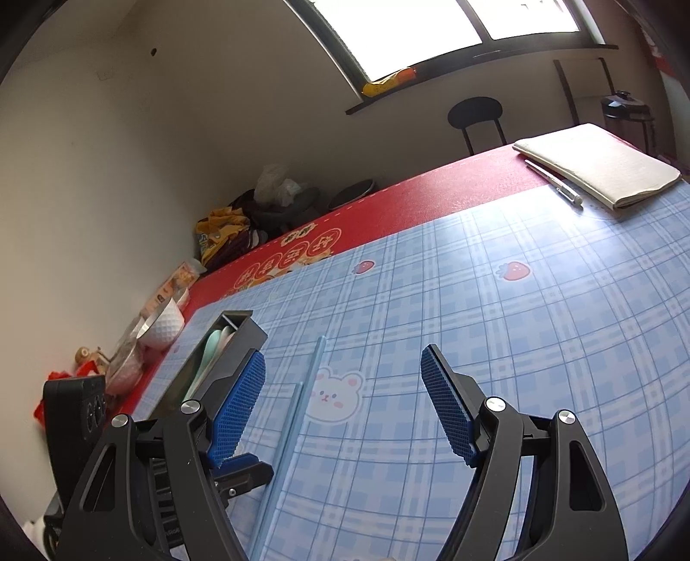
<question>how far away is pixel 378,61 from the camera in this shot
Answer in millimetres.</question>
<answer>Looks like 907 millimetres.</answer>
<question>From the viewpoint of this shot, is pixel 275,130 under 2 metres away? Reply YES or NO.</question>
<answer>YES</answer>
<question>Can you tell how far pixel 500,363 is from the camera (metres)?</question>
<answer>It's roughly 0.145 metres from the lens.</answer>
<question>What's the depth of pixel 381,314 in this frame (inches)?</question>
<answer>Roughly 9.7 inches.</answer>
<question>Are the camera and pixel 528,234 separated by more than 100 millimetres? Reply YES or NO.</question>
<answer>YES</answer>
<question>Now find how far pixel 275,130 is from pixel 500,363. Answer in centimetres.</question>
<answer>Somewhere around 133.8 centimetres.</answer>
